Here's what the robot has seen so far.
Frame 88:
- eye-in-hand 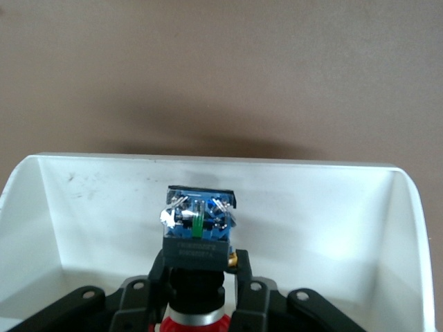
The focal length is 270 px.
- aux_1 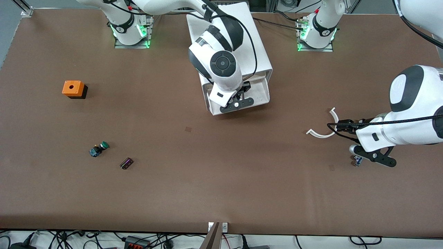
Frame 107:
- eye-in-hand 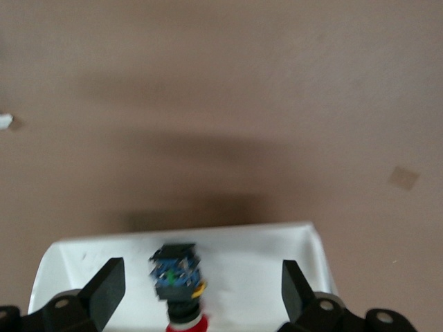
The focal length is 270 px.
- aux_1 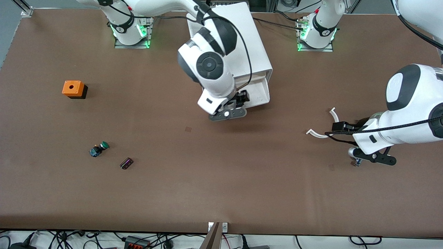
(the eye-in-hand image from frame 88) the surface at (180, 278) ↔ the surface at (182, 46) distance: 25.5cm
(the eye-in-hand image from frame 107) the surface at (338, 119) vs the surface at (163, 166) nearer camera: the surface at (338, 119)
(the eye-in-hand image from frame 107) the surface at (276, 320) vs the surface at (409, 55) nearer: the surface at (276, 320)
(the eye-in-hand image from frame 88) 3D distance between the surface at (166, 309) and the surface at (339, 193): 12.0cm
